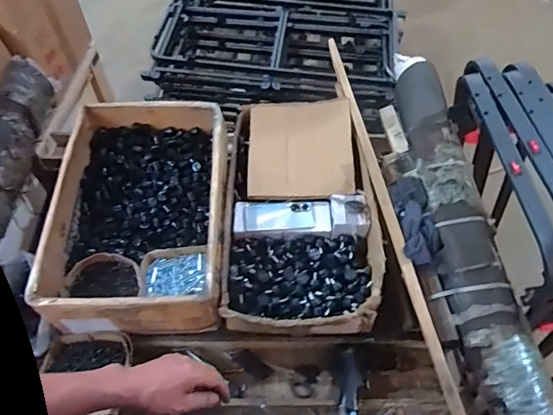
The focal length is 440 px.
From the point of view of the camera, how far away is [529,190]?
742mm

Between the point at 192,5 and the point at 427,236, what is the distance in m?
1.693

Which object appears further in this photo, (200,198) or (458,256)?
(200,198)

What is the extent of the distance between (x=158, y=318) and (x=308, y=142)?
53.0 centimetres

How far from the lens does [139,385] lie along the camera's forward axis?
1.990 feet

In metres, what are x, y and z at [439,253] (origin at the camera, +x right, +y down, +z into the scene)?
(0.326, 0.092, 0.876)

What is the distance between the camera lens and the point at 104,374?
1.984ft

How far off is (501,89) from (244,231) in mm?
607

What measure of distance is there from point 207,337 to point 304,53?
1652mm

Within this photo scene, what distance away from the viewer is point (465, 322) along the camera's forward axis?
0.787m

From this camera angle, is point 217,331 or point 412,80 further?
point 412,80

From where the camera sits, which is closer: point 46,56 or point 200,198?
point 200,198

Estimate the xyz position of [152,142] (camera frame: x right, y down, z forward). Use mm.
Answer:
(-314, -167, 1114)

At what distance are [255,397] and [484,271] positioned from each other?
51.8 centimetres

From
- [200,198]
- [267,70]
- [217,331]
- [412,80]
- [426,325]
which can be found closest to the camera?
[426,325]

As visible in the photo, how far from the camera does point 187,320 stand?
0.895m

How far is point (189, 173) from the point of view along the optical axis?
3.569 ft

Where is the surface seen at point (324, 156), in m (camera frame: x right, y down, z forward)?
(0.114, -0.124, 1.051)

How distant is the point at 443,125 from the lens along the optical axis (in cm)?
102.1

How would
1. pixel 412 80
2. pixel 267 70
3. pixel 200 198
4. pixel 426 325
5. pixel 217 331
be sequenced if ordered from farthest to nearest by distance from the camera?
1. pixel 267 70
2. pixel 412 80
3. pixel 200 198
4. pixel 217 331
5. pixel 426 325

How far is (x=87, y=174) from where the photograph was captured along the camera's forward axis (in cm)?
108.4

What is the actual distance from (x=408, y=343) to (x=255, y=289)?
1.163 feet

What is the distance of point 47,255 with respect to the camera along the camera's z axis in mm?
890
